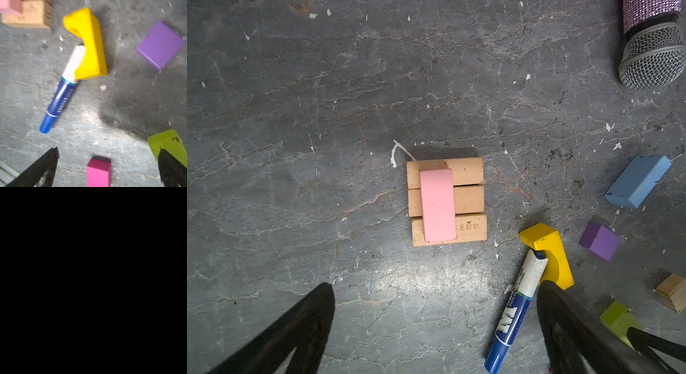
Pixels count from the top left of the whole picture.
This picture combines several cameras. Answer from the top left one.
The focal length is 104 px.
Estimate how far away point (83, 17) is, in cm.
9.8
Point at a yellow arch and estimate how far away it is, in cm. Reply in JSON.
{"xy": [88, 44], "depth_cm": 9.9}
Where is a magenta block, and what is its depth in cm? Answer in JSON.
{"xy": [99, 171], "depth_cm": 12.9}
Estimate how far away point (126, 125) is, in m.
0.128
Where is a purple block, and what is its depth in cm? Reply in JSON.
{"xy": [160, 44], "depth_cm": 9.4}
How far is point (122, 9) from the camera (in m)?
0.113
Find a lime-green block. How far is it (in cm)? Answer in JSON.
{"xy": [168, 146], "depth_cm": 10.2}
